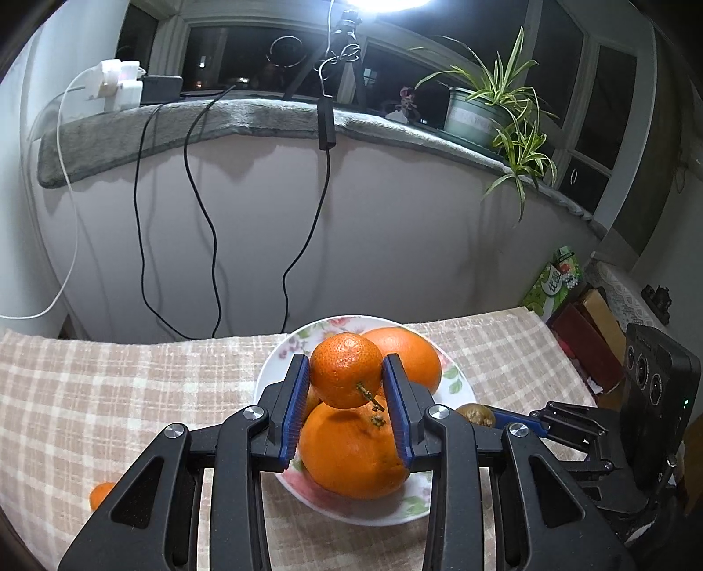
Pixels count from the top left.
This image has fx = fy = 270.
Measured in 3D, the distance from the tangerine near (346,369) to the point at (198,302) is 380 mm.
In the real scene, the point at (335,215) and the point at (443,429) are separated by 349 mm, point to point.
The offset in depth of the point at (511,248) relative to the point at (423,441) is 491 mm.
The depth of the tangerine near (346,369) is 112 mm.
The point at (216,423) and the point at (315,354) are 122 mm apart.
